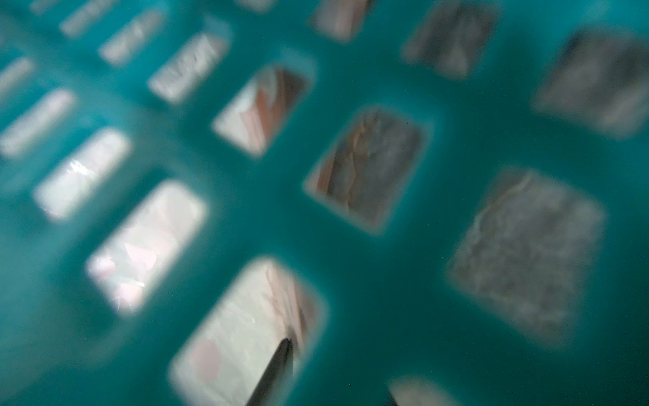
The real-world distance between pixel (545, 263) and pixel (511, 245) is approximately 0.7 centimetres.
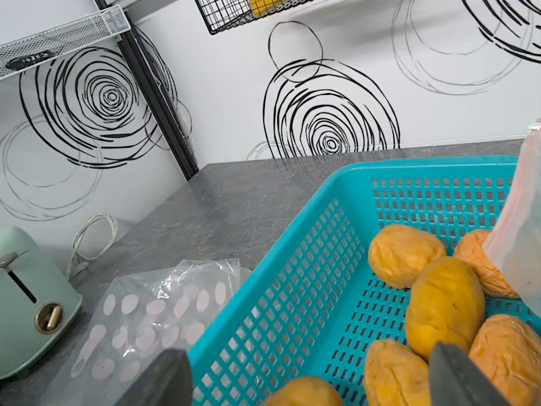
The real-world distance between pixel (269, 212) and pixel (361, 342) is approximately 32.5 centimetres.
